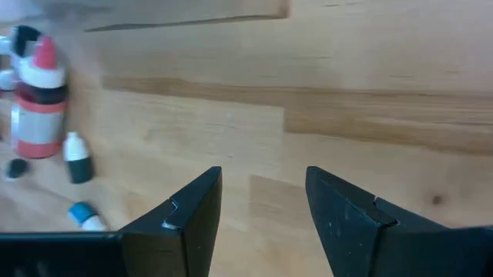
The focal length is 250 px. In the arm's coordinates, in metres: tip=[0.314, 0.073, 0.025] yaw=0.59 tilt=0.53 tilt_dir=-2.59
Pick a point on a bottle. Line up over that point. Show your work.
Bottle: at (41, 91)
Where the gripper would land: (296, 155)
Gap right in the image: about -0.213 m
Gap up in the image: about 0.022 m
Image right, in the arm's axes = (cos(yaw), sin(yaw)) = (cos(0.59), sin(0.59)) = (0.831, 0.556)
Image up, in the arm's axes = (-sin(yaw), cos(yaw)) = (-0.556, 0.831)
Move = gap right * image right + gap up * image up = -0.213 * (0.831, 0.556) + 0.022 * (-0.556, 0.831) = (-0.189, -0.100) m
New position = tip + move = (0.314, 0.073) + (-0.189, -0.100) = (0.125, -0.027) m
Distance to move = sqrt((-0.189)^2 + (-0.100)^2) = 0.214 m
Lined up to begin with (within 0.02 m)? 0.214 >= 0.02, so no
